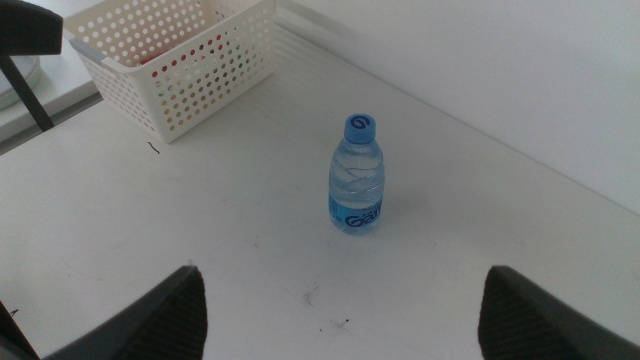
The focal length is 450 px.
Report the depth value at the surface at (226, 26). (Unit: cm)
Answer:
~62.3 cm
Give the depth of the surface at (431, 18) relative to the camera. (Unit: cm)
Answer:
~62.5 cm
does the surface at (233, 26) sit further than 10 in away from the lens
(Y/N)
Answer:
Y
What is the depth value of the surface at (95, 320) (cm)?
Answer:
~48.8 cm
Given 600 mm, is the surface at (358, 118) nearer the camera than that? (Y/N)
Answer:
Y
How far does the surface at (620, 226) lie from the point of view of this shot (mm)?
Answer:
~562 mm
